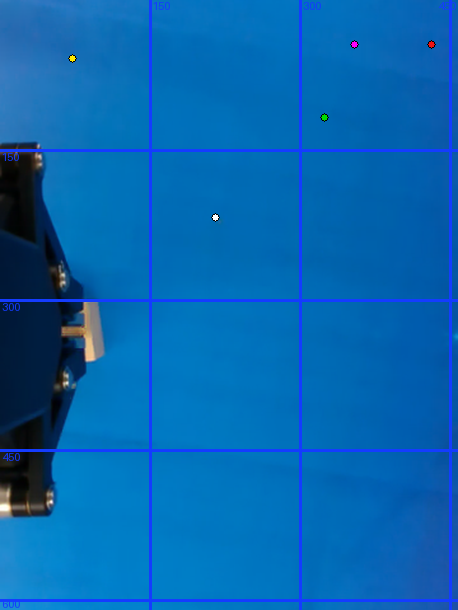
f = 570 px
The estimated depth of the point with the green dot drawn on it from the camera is 30.9 cm.
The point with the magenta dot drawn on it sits 30.9 cm from the camera.
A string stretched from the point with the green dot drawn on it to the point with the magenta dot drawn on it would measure 4.0 cm.
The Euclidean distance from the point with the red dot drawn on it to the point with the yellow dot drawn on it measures 18.7 cm.
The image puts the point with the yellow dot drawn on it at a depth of 29.9 cm.
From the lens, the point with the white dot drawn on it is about 30.6 cm away.
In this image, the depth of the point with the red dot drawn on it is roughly 31.2 cm.
